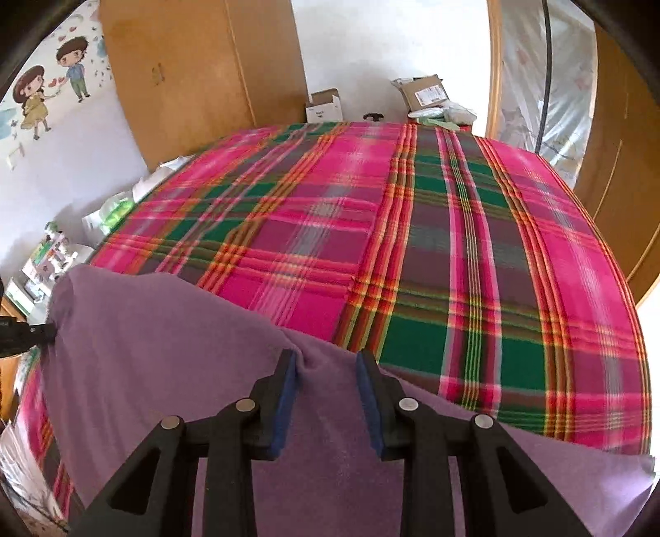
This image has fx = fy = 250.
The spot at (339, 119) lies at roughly 42 inches from the camera.
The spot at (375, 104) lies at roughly 40 inches from the camera.
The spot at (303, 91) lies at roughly 40 inches from the camera.
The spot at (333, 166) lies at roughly 12 inches from the camera.
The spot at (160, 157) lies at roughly 38 inches from the camera.
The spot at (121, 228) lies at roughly 12 inches from the camera.
